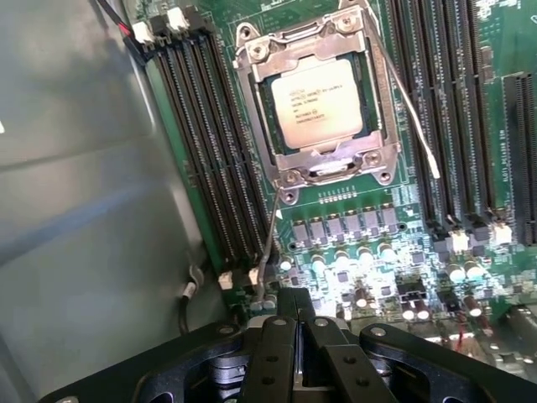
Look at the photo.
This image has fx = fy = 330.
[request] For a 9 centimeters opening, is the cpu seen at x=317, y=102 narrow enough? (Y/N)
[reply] Y
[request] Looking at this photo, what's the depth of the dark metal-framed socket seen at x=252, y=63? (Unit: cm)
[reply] 17.5 centimeters
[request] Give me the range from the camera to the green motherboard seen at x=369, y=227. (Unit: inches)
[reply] 7.4 inches
